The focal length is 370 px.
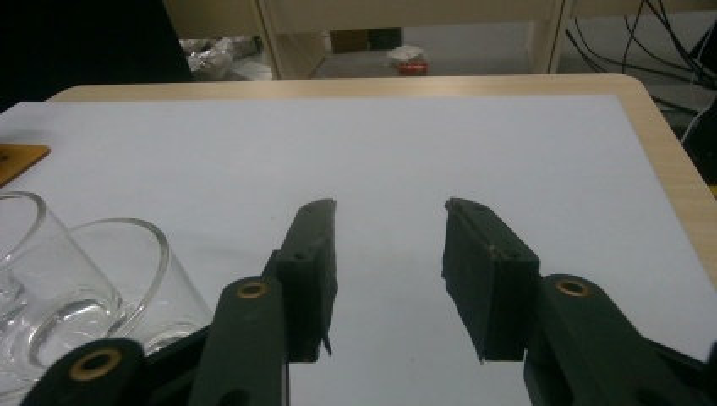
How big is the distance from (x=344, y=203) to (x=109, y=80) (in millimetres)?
1342

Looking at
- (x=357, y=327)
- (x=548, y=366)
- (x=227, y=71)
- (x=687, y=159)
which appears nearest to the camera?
(x=548, y=366)

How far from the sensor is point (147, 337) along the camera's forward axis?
128mm

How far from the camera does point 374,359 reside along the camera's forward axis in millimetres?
182

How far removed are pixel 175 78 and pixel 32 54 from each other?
1.525ft

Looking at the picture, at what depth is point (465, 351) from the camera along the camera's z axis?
0.589 feet

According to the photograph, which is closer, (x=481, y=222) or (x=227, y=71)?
(x=481, y=222)

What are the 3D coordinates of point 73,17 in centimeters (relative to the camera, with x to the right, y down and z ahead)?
(-86.3, -56.3, 110.6)

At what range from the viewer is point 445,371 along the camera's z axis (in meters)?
0.174

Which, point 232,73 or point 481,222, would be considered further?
point 232,73

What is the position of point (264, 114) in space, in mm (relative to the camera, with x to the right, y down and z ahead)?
(-98, -93, 384)

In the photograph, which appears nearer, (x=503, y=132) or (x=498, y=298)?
(x=498, y=298)

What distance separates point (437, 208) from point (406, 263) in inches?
1.97

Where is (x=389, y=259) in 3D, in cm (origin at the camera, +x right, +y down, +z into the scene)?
(1.9, 3.4, 22.6)

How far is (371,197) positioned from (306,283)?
0.648 feet

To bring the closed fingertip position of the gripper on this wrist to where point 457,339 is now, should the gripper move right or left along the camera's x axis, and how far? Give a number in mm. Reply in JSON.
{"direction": "right", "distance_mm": 41}

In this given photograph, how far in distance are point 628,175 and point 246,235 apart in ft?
0.879

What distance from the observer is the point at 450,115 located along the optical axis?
33.3 centimetres

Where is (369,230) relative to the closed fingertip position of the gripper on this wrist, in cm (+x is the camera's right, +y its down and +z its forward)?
(-0.2, 1.2, 13.3)

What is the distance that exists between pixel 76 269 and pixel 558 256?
252 millimetres

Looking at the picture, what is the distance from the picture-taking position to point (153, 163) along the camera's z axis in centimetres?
34.6

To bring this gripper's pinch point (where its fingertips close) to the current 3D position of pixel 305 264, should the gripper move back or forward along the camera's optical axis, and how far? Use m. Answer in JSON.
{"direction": "back", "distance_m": 0.038}

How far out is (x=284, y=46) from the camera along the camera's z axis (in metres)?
1.783

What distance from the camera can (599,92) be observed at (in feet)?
1.212

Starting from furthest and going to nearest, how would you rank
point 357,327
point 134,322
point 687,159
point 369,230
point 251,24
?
point 251,24, point 687,159, point 369,230, point 357,327, point 134,322

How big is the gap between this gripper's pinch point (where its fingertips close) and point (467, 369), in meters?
0.103

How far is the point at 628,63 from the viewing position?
66.46 inches
